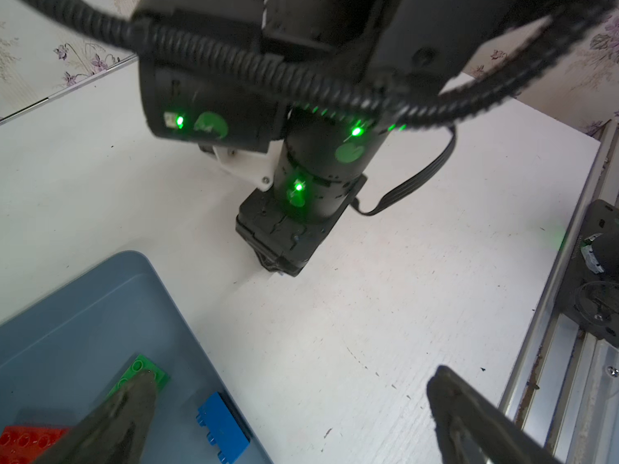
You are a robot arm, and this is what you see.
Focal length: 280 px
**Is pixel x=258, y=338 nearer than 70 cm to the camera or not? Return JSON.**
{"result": true}

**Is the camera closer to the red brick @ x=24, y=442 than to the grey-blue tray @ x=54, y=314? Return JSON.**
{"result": true}

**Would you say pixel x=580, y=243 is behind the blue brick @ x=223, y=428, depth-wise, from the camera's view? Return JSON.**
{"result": true}

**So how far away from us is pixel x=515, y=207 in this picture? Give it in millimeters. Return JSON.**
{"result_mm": 413}

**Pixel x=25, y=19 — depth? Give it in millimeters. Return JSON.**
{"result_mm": 368}

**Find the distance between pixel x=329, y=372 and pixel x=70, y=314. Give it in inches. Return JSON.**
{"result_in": 10.8}

